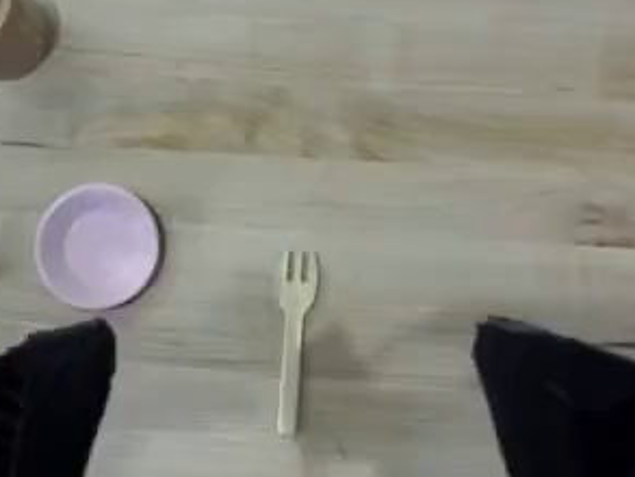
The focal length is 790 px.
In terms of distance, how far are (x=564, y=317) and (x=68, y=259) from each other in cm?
30.9

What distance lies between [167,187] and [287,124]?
0.09 m

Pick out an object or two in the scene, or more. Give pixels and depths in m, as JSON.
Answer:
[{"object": "fork", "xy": [293, 339], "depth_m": 0.485}, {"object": "pink plate", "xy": [102, 248], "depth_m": 0.497}]

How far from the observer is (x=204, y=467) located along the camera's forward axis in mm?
477

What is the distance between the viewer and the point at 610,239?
48.6 centimetres

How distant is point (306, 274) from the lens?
0.49m

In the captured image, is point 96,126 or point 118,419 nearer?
point 118,419

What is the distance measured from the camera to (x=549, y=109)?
1.644ft

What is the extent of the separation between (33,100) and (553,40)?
335mm

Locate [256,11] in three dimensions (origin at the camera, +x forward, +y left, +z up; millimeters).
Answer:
(521, 40, 146)

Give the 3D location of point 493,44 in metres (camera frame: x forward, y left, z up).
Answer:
(0.509, -0.109, 0.121)

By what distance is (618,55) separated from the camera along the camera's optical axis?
50.4 centimetres

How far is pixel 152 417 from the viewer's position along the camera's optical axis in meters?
0.48

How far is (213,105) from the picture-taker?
20.19 inches

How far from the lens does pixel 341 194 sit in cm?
49.9

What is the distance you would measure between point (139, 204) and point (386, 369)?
0.18m
